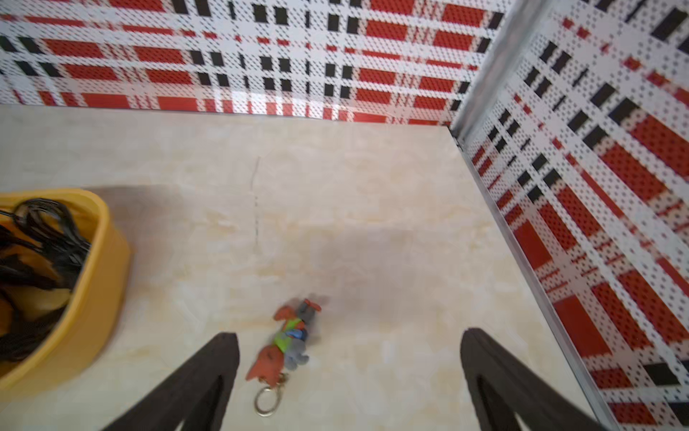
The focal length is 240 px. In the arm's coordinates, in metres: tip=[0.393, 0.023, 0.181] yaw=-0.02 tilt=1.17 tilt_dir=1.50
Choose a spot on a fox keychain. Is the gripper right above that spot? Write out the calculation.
Fox keychain: pixel (287, 343)
Going straight down, the gripper lands at: (326, 397)
Offset right in the picture ≈ -0.040 m
Offset up in the picture ≈ 0.036 m
Picture right, in the arm's axes = (cos(yaw), sin(yaw)) = (cos(-0.02), sin(-0.02)) = (1.000, -0.020)
Picture up, in the arm's axes = (-sin(yaw), cos(yaw)) = (0.020, 1.000)
Move = offset right × picture right + offset up × picture up = -0.040 × (1.000, -0.020) + 0.036 × (0.020, 1.000) = (-0.039, 0.037) m
Goal = tip + move = (0.393, 0.023) + (-0.039, 0.037) = (0.354, 0.060) m
Length of the move = √((-0.039)² + 0.037²) = 0.054 m
Lined up (within 0.02 m)? 0.054 ≥ 0.02, so no
